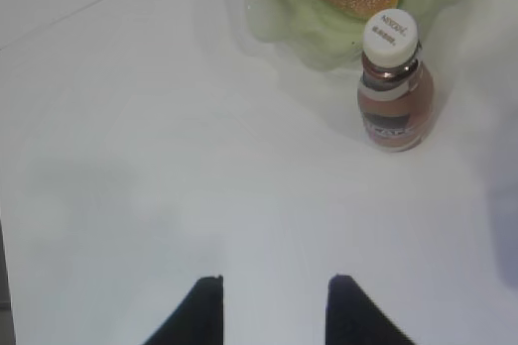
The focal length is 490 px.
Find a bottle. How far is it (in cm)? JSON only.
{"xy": [395, 95], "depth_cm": 33.6}
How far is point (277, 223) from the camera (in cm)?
45.6
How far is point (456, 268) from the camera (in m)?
0.401
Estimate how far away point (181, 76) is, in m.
0.526
